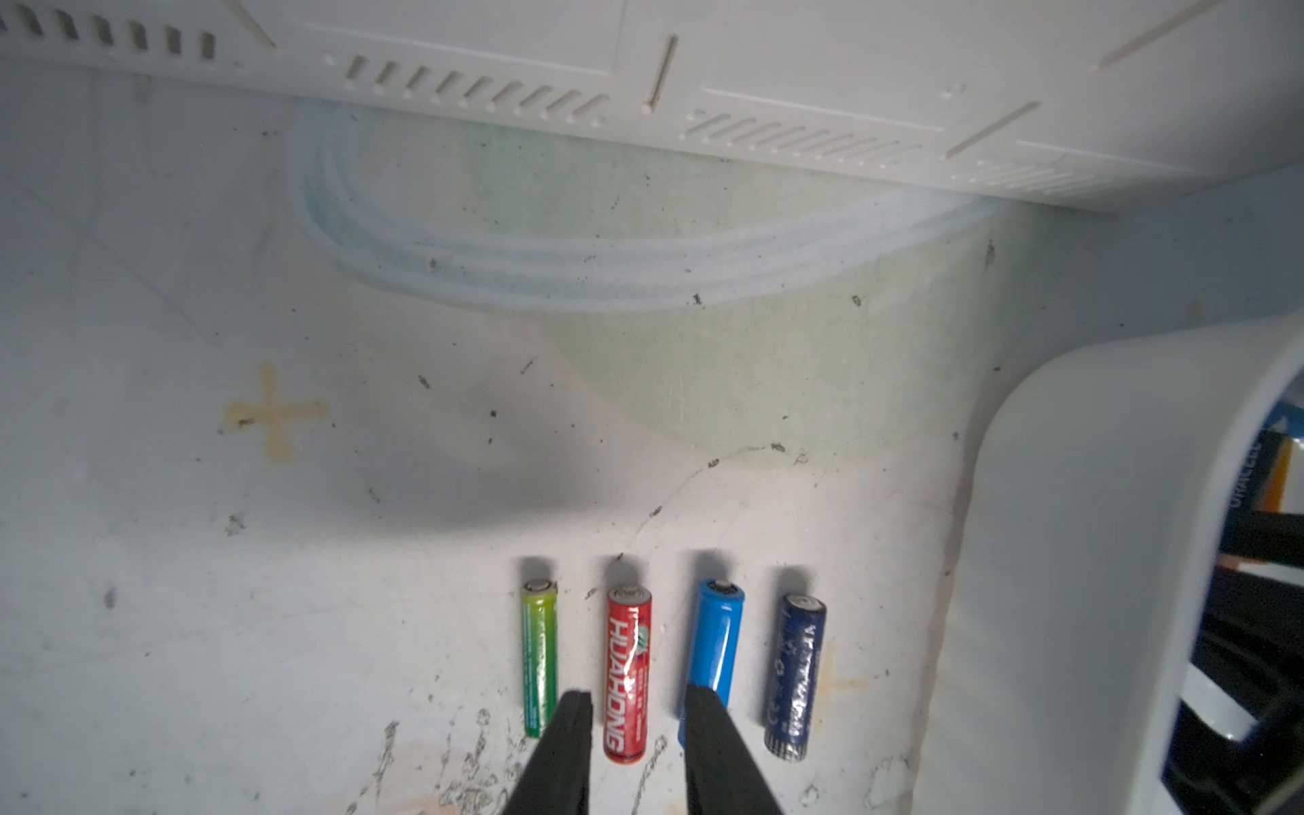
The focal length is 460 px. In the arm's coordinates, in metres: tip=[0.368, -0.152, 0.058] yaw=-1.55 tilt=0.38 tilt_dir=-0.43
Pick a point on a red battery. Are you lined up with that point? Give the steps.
Red battery: pixel (627, 598)
Where the gripper would land: (618, 604)
Error right in the image ≈ 0.003 m
Error up in the image ≈ 0.001 m
Image right, in the arm's axes = (cos(yaw), sin(yaw)) = (cos(-1.55), sin(-1.55)) = (0.021, -1.000)
Image up, in the arm's axes = (-sin(yaw), cos(yaw)) = (1.000, 0.021)
Move = error right × image right + error up × image up = 0.003 × (0.021, -1.000) + 0.001 × (1.000, 0.021) = (0.001, -0.003) m
New position = tip + move = (0.368, -0.152) + (0.001, -0.003) = (0.369, -0.155) m
Length of the move = √(0.001² + (-0.003)²) = 0.003 m
Lined up (within 0.02 m)? 0.003 < 0.02, so yes
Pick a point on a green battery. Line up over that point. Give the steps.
Green battery: pixel (540, 589)
Where the gripper would land: (618, 604)
Error right in the image ≈ -0.021 m
Error up in the image ≈ 0.003 m
Image right, in the arm's axes = (cos(yaw), sin(yaw)) = (cos(-1.55), sin(-1.55)) = (0.021, -1.000)
Image up, in the arm's axes = (-sin(yaw), cos(yaw)) = (1.000, 0.021)
Move = error right × image right + error up × image up = -0.021 × (0.021, -1.000) + 0.003 × (1.000, 0.021) = (0.003, 0.021) m
New position = tip + move = (0.368, -0.152) + (0.003, 0.021) = (0.371, -0.131) m
Length of the move = √(0.003² + 0.021²) = 0.021 m
Lined up before the move (within 0.02 m)? 0.021 ≥ 0.02, so no
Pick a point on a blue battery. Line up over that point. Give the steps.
Blue battery: pixel (790, 708)
Where the gripper would land: (618, 604)
Error right in the image ≈ 0.054 m
Error up in the image ≈ -0.037 m
Image right, in the arm's axes = (cos(yaw), sin(yaw)) = (cos(-1.55), sin(-1.55)) = (0.021, -1.000)
Image up, in the arm's axes = (-sin(yaw), cos(yaw)) = (1.000, 0.021)
Move = error right × image right + error up × image up = 0.054 × (0.021, -1.000) + (-0.037) × (1.000, 0.021) = (-0.036, -0.055) m
New position = tip + move = (0.368, -0.152) + (-0.036, -0.055) = (0.332, -0.207) m
Length of the move = √((-0.036)² + (-0.055)²) = 0.066 m
Lined up before the move (within 0.02 m)? 0.066 ≥ 0.02, so no
